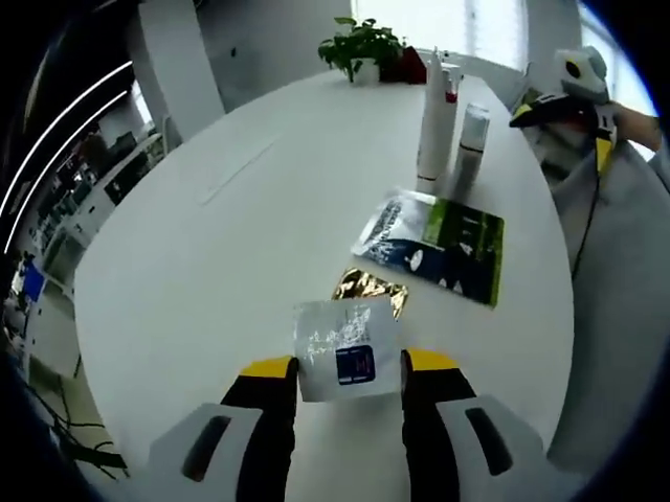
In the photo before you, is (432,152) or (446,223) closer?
(432,152)

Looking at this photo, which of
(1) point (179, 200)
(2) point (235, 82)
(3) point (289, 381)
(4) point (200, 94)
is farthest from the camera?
(2) point (235, 82)

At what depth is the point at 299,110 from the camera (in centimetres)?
58.2

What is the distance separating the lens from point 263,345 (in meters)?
0.18

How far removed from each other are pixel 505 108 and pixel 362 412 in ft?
3.37

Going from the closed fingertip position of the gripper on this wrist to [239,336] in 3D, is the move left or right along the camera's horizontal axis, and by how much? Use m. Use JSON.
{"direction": "left", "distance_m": 0.096}

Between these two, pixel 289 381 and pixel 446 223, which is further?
pixel 446 223

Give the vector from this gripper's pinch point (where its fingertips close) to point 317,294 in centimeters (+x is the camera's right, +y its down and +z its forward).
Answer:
(-1.9, -0.9, 8.5)

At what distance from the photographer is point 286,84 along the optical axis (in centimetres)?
220.8

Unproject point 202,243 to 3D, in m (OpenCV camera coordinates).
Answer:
(-0.198, -0.011, 0.277)

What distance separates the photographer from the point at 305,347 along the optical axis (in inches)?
4.65

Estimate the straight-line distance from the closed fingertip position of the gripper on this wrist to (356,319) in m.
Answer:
0.02

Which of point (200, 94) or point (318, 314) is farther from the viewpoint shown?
point (200, 94)

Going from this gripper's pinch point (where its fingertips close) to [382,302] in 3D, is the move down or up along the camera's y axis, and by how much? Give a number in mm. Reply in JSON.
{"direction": "up", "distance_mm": 18}

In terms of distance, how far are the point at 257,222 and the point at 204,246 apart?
0.09 m

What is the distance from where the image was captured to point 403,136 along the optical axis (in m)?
0.38

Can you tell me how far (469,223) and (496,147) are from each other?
11.07 inches

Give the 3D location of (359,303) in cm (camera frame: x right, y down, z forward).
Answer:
(1.2, 3.3, 13.4)

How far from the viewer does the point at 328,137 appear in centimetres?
41.3

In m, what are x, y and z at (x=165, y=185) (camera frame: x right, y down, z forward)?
(-0.469, -0.176, 0.443)

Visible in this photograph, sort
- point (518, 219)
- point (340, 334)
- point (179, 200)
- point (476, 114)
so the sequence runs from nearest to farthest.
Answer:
point (340, 334) < point (476, 114) < point (518, 219) < point (179, 200)

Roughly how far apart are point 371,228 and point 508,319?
0.18 meters

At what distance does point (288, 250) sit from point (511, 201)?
0.32 meters

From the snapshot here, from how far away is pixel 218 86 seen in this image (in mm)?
2289

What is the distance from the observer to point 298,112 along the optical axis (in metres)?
0.56

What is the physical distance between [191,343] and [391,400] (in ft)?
0.68

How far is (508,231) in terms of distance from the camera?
21.9 centimetres
